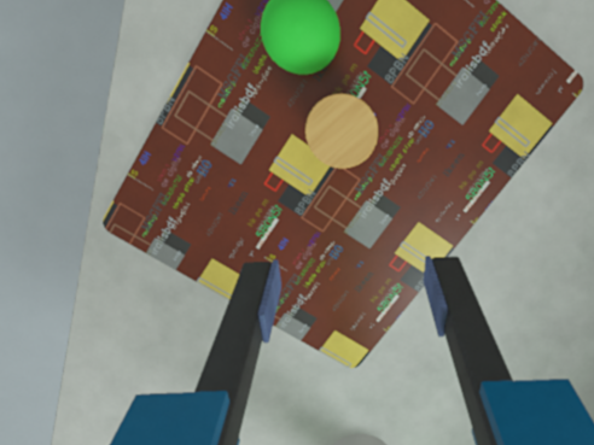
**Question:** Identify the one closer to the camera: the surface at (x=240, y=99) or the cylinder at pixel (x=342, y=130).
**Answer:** cylinder at pixel (x=342, y=130)

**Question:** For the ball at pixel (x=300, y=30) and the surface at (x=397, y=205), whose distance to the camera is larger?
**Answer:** surface at (x=397, y=205)

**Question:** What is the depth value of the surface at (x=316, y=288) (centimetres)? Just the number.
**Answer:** 45.2

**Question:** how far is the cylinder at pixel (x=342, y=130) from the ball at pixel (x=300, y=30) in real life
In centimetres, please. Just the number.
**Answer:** 8.4

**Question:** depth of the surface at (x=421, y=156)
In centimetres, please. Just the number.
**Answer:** 39.7

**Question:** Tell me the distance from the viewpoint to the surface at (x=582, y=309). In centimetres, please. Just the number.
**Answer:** 42.5

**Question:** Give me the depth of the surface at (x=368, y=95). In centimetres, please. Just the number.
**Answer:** 38.7

